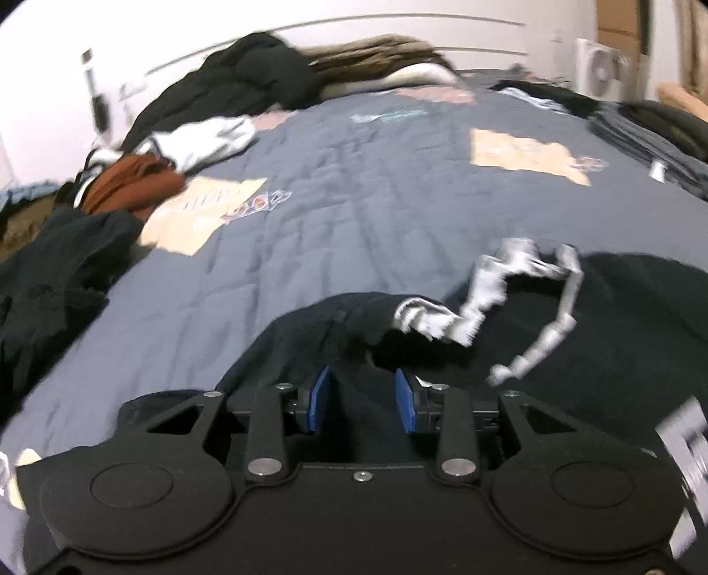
Q1. Compute the depth of the black T-shirt @ x=575, y=354 in camera coordinates.
A1. 15.5 centimeters

Q2. The grey bedspread @ x=354, y=199 — depth?
A2. 37.3 centimeters

Q3. Say which is nearer to the lens: the white fan @ x=602, y=71 or point x=150, y=333.
A3. point x=150, y=333

Q4. What distance is point x=114, y=376 from the camera at?
A4. 21.0 centimeters

Q5. Please tell me the depth of the rust garment @ x=128, y=186 as seen from the camera.
A5. 41.9 centimeters

Q6. Is it the case that point x=544, y=372 lies farther from the camera than point x=128, y=224?
A6. no

Q7. What's the depth to point x=359, y=235?
A7. 31.6 centimeters

